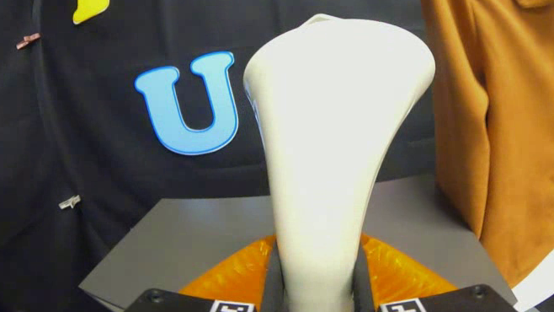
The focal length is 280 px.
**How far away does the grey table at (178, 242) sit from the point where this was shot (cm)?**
Its depth is about 41.1 centimetres.

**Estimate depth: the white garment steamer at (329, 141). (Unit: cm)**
The depth is 11.5 centimetres.

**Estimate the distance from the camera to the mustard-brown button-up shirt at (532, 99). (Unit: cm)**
Maybe 20.0 centimetres.

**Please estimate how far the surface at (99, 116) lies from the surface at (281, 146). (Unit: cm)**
The distance is about 94.0 centimetres.

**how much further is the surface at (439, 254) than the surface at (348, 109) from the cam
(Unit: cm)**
Close to 14.8 centimetres.

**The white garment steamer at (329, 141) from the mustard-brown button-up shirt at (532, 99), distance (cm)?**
Approximately 27.5 centimetres.

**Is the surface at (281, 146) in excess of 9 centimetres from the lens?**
Yes

